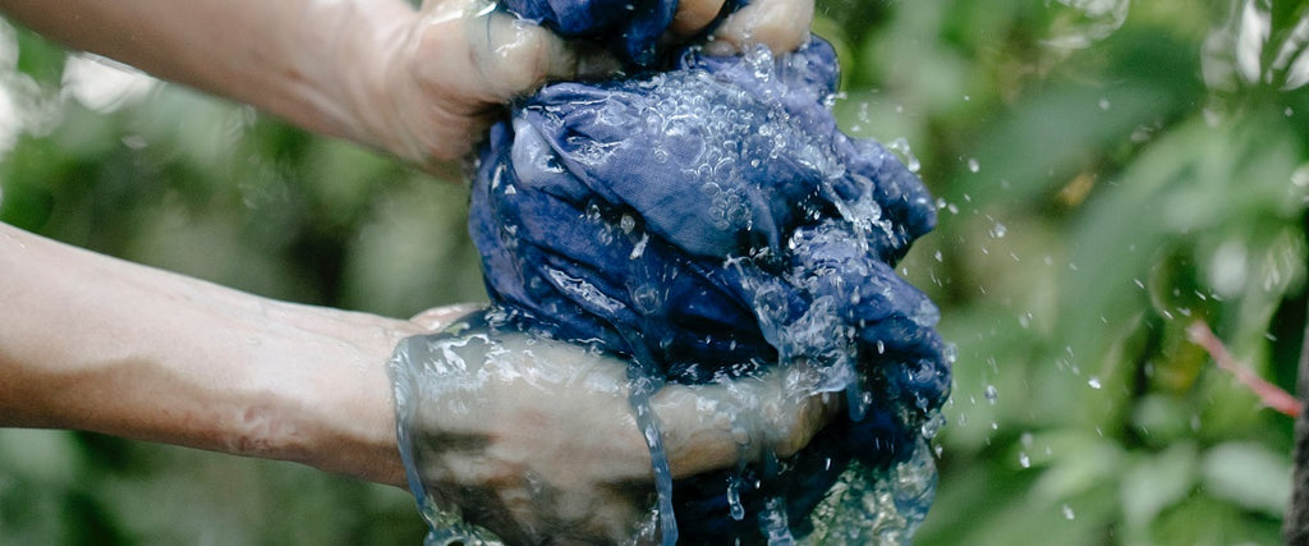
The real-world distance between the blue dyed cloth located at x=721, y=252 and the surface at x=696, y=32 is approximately 10.0 centimetres.
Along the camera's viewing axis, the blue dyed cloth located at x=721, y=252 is 71.6 centimetres out.
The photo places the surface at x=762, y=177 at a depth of 71.6 centimetres.
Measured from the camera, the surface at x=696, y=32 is 75.9 centimetres away.
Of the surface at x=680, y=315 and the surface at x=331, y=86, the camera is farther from the surface at x=331, y=86.
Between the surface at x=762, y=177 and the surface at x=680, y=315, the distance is 6.4 centimetres.
